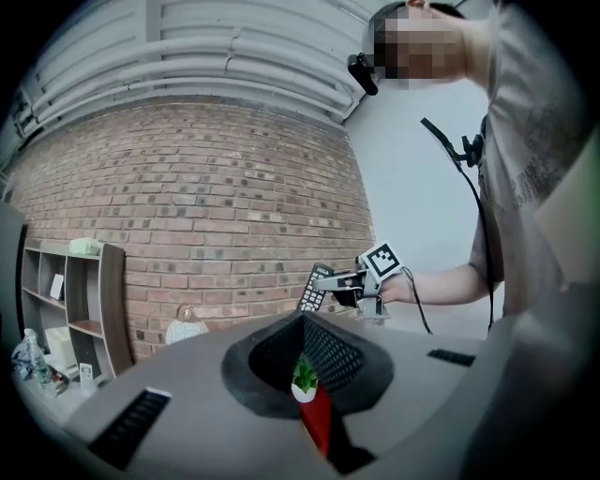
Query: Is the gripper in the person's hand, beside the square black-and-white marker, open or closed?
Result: Closed around an object.
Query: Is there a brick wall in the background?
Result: Yes, a brick wall is visible in the background.
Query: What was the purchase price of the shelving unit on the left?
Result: The photo cannot show this.
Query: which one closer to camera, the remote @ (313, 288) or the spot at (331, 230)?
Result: The remote @ (313, 288) is nearer the lens.
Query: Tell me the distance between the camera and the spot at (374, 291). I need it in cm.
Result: It's roughly 25.1cm from the lens.
